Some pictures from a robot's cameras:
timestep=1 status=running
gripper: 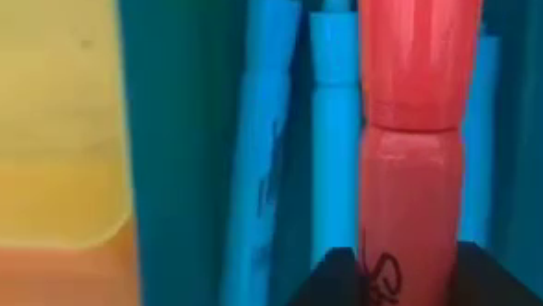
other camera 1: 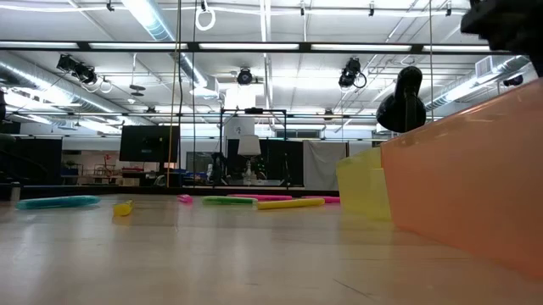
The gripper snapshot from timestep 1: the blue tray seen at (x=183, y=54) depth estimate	174 millimeters
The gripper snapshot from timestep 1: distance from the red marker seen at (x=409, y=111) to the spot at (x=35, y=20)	182 millimeters
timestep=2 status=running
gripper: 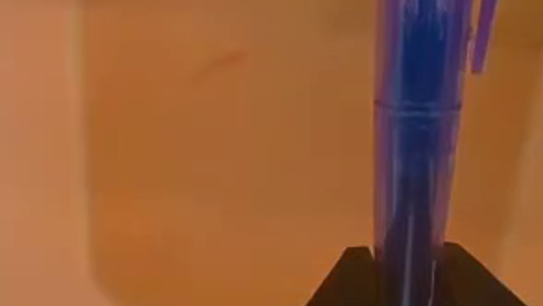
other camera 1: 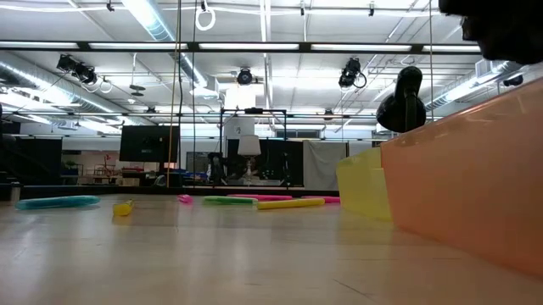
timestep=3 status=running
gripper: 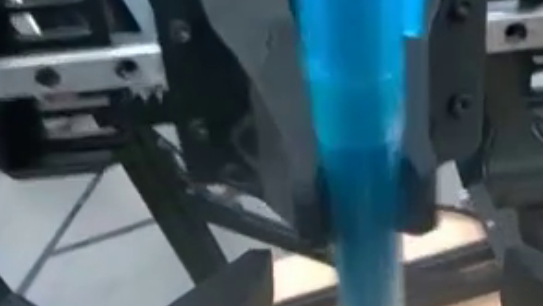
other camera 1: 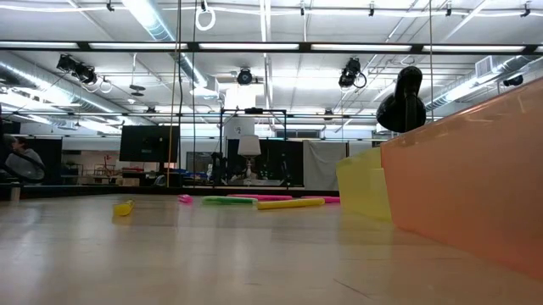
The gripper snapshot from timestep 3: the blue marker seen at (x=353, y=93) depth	71 millimeters
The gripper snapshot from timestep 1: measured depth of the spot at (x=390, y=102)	90 millimeters
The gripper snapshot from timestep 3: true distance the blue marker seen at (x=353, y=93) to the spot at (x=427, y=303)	639 millimeters
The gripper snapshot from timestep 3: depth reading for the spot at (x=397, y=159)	80 millimeters
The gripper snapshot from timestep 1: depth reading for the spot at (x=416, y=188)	88 millimeters
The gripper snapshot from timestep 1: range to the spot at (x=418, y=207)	88 millimeters
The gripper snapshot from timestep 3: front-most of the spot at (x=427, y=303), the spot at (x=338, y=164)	The spot at (x=338, y=164)
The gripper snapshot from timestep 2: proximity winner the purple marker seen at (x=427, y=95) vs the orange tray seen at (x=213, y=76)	The purple marker
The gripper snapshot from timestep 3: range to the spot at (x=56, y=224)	3558 millimeters
